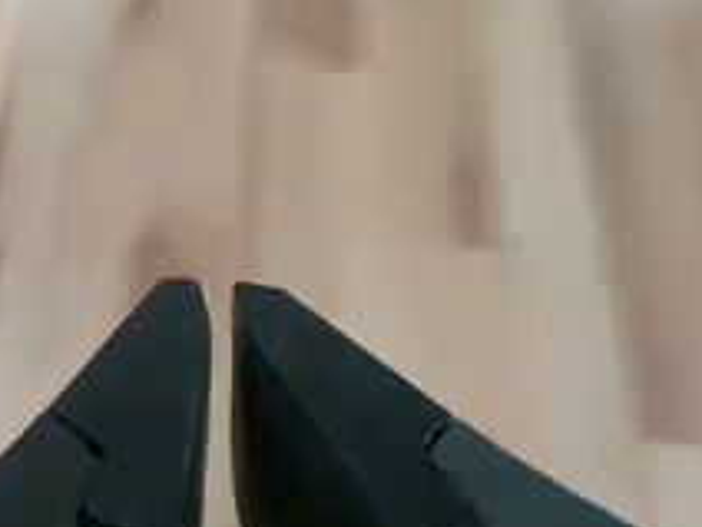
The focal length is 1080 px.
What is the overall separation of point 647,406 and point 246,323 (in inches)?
11.96

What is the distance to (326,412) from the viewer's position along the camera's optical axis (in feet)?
0.256

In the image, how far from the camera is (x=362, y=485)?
0.225ft

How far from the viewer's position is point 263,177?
0.362m

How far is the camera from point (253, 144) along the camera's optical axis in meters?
0.367

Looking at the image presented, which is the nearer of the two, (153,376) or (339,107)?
(153,376)

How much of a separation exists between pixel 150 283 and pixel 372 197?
0.088 meters

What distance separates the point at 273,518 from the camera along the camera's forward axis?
0.288 feet

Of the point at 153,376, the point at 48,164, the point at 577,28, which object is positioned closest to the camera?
the point at 153,376

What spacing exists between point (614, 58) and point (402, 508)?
0.418 metres

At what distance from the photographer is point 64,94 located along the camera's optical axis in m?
0.346

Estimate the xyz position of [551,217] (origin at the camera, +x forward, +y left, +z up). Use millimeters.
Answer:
(403, -69, 18)

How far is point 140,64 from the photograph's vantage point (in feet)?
1.189

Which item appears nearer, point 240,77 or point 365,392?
point 365,392

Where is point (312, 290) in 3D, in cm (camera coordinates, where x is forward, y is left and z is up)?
(35.0, 1.4, -0.8)

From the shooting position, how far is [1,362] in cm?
29.8

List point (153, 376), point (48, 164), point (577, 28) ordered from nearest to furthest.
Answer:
point (153, 376) → point (48, 164) → point (577, 28)

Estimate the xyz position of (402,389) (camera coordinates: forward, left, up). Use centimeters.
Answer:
(8.2, -0.3, -0.9)

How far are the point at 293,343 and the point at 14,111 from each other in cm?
27.1

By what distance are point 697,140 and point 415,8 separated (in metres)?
0.122

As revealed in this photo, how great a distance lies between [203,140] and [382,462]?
29.8 cm

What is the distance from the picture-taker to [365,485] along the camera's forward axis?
0.069 metres

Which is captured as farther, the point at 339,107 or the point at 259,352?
the point at 339,107
